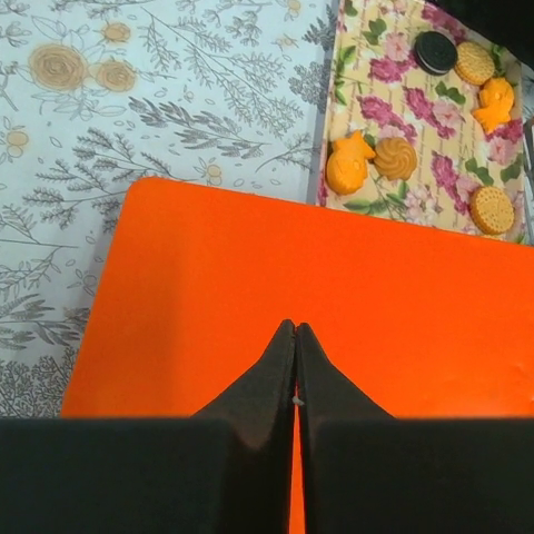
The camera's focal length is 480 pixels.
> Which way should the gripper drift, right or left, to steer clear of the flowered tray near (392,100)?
Left.
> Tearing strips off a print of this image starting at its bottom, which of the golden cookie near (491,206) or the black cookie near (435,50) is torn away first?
The golden cookie.
